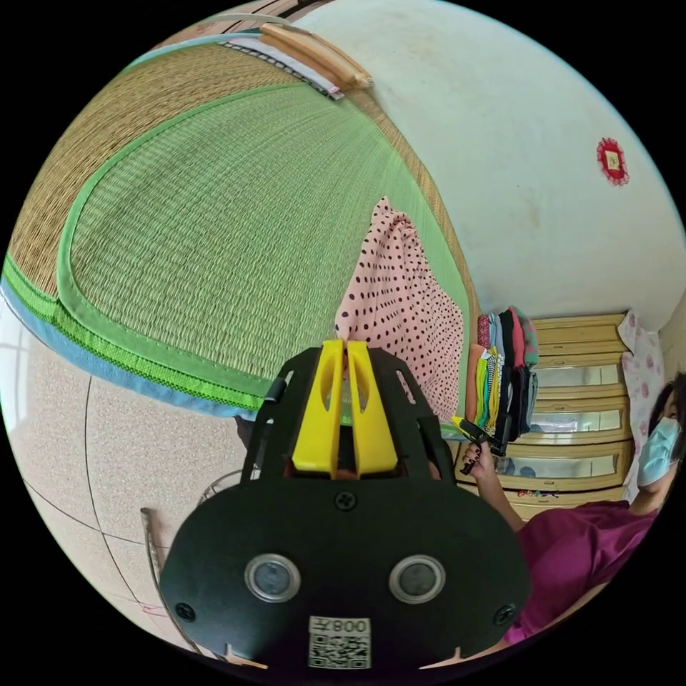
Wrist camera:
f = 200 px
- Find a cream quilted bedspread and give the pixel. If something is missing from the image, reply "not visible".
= not visible
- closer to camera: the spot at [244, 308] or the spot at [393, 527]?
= spot at [393, 527]
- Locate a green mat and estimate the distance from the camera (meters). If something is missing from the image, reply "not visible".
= [193, 236], 0.114 m
